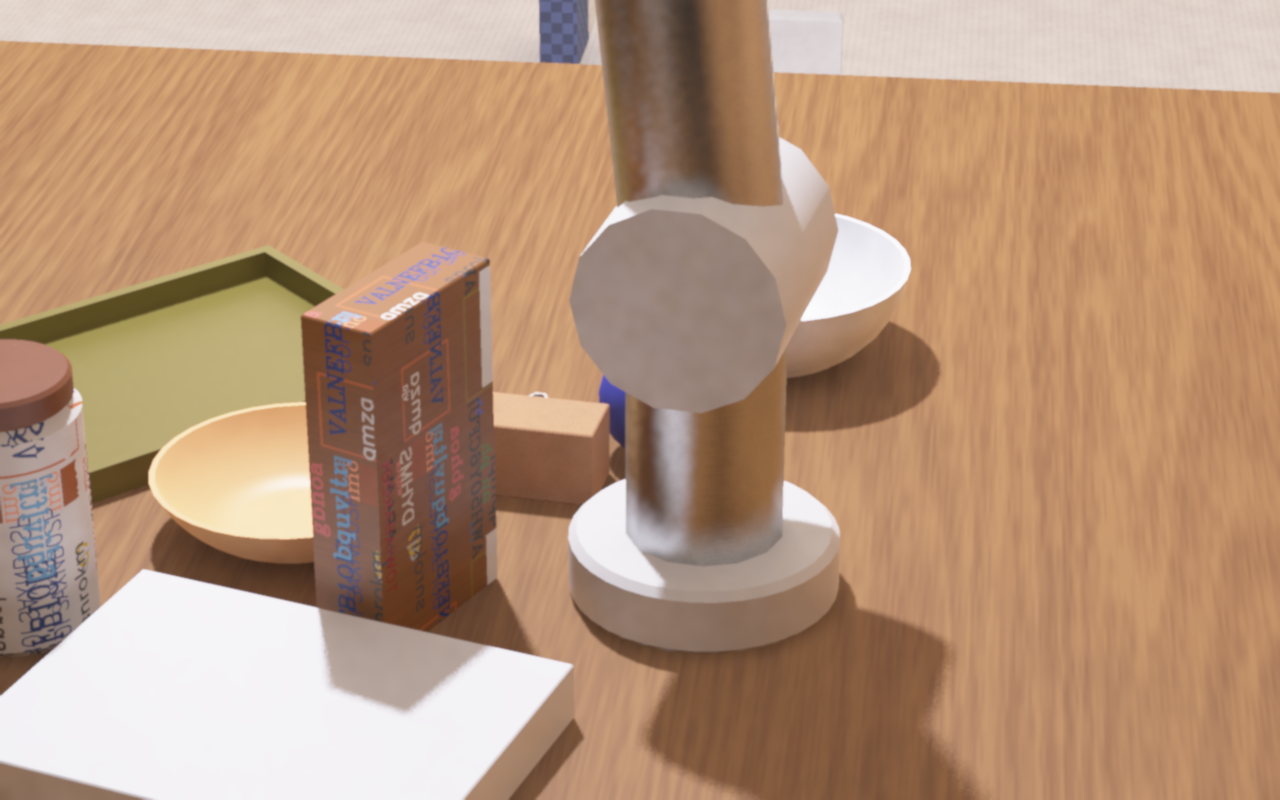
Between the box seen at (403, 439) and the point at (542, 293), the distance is 1.4 ft.
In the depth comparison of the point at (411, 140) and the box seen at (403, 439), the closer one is the box seen at (403, 439).
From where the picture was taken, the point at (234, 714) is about 4.4 ft away.
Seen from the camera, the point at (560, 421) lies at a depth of 5.2 ft.
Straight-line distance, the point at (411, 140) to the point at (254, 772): 2.6 ft.
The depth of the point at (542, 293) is 6.0 ft.
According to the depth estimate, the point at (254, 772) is 4.3 ft from the camera.
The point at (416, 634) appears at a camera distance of 4.6 ft.
